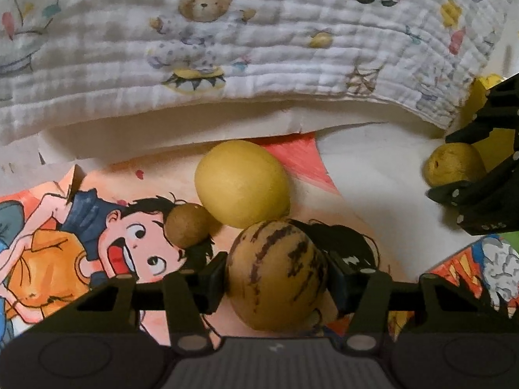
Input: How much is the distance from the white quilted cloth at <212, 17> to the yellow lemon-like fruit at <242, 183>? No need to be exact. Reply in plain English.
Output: I'd say 9 cm.
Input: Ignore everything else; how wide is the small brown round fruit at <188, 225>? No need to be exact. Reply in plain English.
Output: Something like 3 cm.
